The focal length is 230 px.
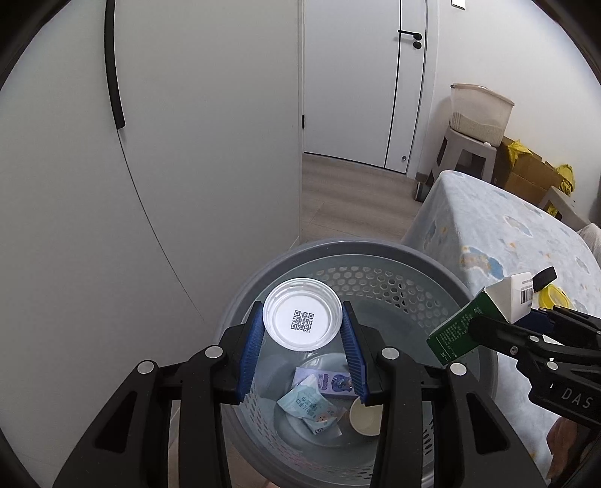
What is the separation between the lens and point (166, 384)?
0.062m

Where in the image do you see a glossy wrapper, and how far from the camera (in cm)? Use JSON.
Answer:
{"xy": [306, 404], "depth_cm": 30.6}

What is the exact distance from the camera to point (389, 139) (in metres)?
1.307

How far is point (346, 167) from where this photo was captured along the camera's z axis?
4.860 ft

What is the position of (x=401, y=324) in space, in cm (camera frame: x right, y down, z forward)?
(14.1, 9.6, 29.5)

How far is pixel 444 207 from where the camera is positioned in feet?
1.270

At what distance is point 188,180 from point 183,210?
1.98 inches

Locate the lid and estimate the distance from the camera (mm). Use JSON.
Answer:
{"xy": [302, 319], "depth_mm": 112}

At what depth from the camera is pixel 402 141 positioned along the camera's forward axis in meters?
1.273

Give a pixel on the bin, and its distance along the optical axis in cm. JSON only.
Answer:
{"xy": [375, 258], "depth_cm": 26.4}

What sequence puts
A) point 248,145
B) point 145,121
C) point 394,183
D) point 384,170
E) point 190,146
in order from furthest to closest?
point 384,170, point 394,183, point 248,145, point 190,146, point 145,121

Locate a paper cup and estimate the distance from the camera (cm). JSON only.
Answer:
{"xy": [365, 416], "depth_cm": 26.8}

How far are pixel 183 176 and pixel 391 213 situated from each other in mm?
1045

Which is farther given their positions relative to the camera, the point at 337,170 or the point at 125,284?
the point at 337,170

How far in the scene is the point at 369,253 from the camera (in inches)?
10.33

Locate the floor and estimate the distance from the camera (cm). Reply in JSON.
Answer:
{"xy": [349, 195], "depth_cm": 122.9}

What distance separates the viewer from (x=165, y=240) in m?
0.319

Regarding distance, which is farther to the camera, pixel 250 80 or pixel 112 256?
pixel 250 80

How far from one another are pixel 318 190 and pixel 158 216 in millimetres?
1055

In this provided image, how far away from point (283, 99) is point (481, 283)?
1.832ft

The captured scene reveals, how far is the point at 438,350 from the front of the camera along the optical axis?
5.78 inches

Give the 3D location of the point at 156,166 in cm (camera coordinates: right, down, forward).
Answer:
(-20.1, -12.5, 25.7)
